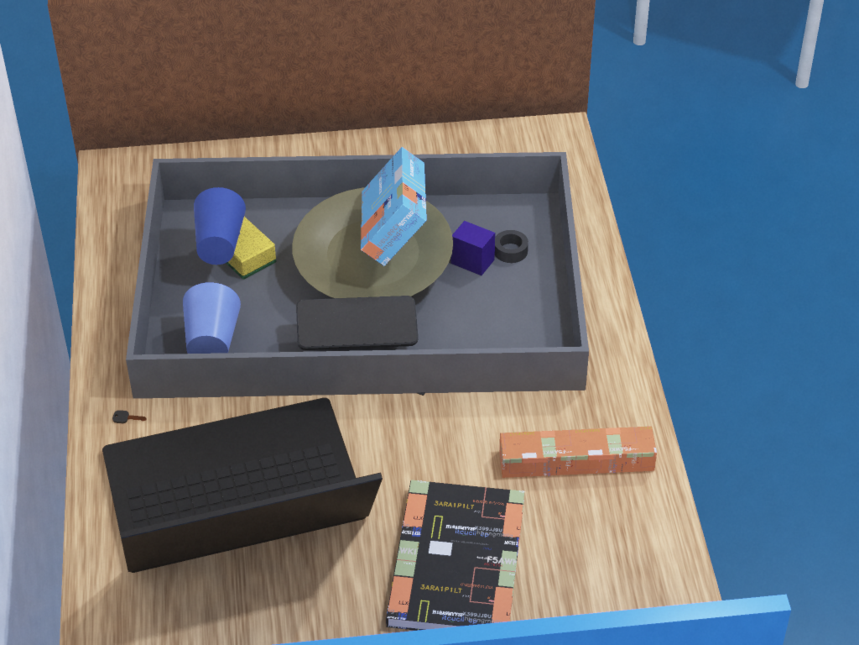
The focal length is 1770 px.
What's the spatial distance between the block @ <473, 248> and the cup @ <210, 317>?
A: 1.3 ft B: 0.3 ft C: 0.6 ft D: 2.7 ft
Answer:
A
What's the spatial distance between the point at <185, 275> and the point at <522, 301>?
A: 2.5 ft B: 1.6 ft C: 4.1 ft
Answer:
B
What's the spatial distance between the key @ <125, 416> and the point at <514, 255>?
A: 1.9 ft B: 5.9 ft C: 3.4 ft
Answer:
A
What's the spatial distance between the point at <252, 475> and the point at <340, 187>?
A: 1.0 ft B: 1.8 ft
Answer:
B
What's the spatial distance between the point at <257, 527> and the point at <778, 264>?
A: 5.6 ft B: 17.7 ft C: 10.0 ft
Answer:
A
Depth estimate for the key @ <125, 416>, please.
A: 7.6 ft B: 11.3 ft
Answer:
A
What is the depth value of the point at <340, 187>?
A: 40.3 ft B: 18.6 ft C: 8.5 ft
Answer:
C
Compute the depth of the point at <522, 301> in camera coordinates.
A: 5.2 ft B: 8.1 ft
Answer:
B
